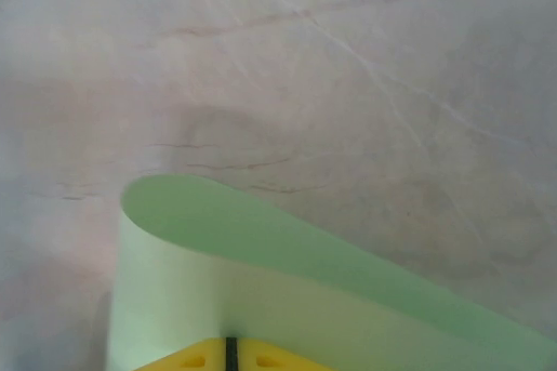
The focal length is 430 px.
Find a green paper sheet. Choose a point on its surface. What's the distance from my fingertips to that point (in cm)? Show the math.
Where the fingertips would meet: at (232, 360), depth ≈ 9.3 cm
Green paper sheet: at (214, 263), depth ≈ 8.6 cm
Ahead = object depth - fingertip depth = 8.6 - 9.3 = -0.7 cm
Right of the fingertips ≈ -0.4 cm
Down from the fingertips ≈ -2.2 cm
Distance = √(ahead² + right² + down²) = √((-0.7)² + (-0.4)² + (-2.2)²) = 2.3 cm
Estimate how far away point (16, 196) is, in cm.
15.6
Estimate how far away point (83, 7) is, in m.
0.116
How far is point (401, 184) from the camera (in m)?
0.082
